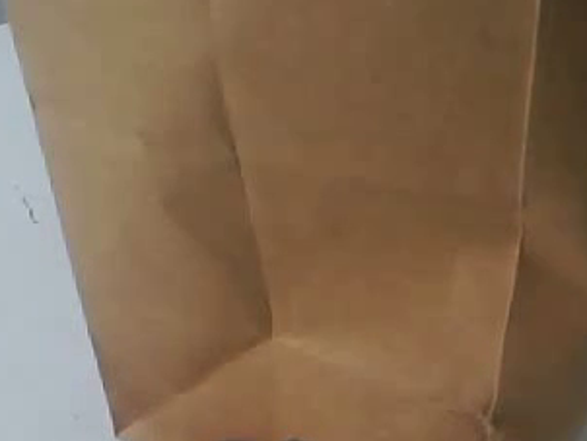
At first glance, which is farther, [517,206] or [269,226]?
[269,226]

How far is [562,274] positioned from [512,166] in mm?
33

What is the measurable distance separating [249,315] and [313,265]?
33 mm

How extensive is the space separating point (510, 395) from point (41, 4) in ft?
0.459

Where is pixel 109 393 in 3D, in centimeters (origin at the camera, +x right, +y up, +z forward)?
(-5.9, -5.6, 30.4)

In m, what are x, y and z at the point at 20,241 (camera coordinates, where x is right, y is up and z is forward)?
(-0.130, -0.010, 0.451)

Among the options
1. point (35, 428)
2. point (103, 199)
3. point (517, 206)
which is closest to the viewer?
point (517, 206)

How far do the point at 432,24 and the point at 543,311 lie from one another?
0.072m

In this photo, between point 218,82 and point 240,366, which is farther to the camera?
point 240,366

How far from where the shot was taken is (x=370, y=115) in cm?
19.4

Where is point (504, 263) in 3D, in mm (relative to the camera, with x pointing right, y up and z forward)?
(44, -9, 203)

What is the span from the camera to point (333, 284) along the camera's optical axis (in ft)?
0.750

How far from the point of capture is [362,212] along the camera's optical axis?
21.1 cm

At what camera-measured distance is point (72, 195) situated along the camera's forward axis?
0.251 meters

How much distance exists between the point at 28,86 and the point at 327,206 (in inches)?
3.26

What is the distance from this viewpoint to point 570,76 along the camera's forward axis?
18.1cm

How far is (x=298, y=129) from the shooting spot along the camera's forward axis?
204 mm

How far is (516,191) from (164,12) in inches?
3.18

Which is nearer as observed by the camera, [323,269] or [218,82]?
[218,82]

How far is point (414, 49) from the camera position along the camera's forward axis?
0.596 feet

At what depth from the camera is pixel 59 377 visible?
36.7 cm

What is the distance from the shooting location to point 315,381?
25.4cm

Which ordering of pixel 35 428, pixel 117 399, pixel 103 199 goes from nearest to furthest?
pixel 103 199 < pixel 117 399 < pixel 35 428
